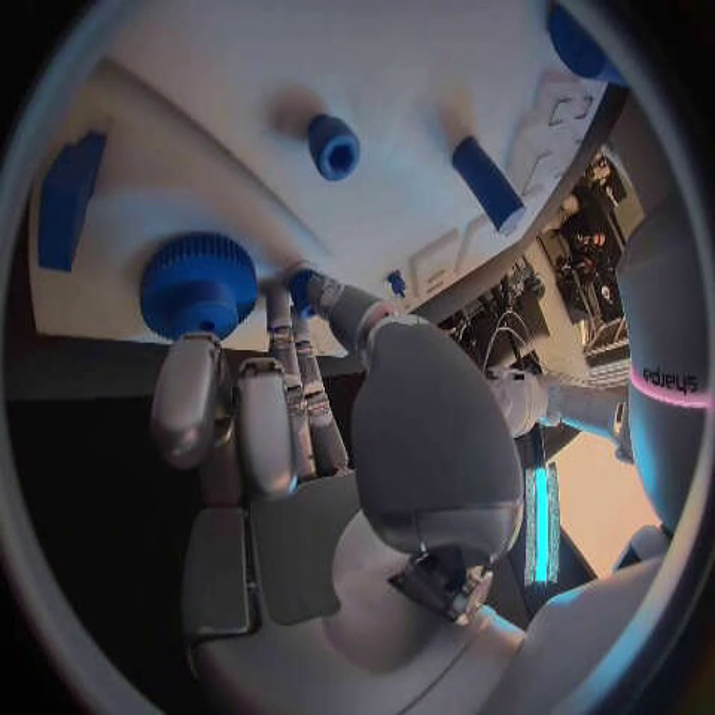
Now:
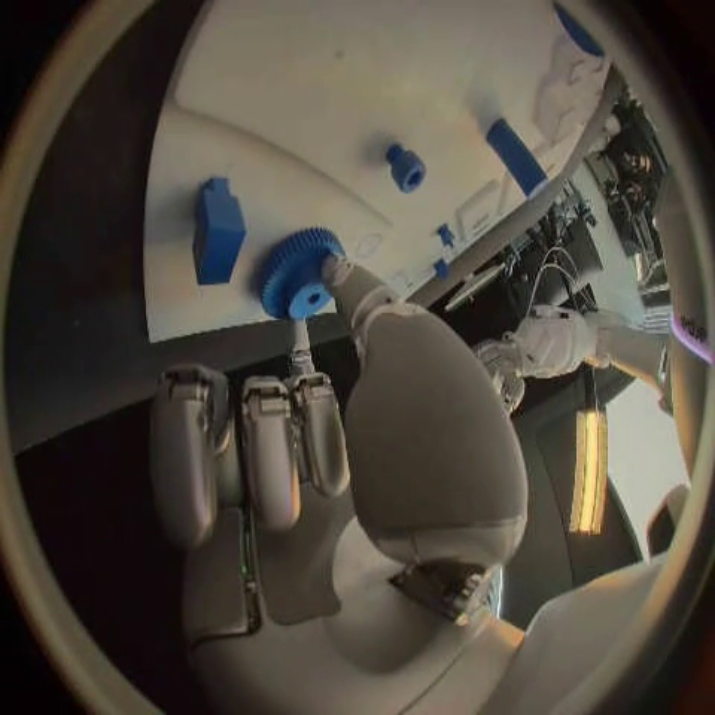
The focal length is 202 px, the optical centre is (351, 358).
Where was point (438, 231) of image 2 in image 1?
[389, 277]
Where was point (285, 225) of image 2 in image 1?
[176, 219]
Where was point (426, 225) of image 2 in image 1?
[375, 268]
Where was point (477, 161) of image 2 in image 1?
[439, 194]
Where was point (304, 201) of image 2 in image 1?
[200, 188]
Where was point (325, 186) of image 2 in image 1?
[229, 172]
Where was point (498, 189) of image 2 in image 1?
[457, 243]
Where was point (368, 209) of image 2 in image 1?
[292, 221]
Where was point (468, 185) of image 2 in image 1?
[426, 224]
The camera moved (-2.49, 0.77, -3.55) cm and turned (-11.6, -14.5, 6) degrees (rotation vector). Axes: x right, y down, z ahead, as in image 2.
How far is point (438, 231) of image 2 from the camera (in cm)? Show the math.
Match in image 1: (389, 277)
Lens distortion: too large to triangulate
Depth by eye ≈ 19.7 cm
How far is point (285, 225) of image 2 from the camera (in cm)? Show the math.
Match in image 1: (176, 219)
Lens distortion: too large to triangulate
Depth by eye ≈ 9.9 cm
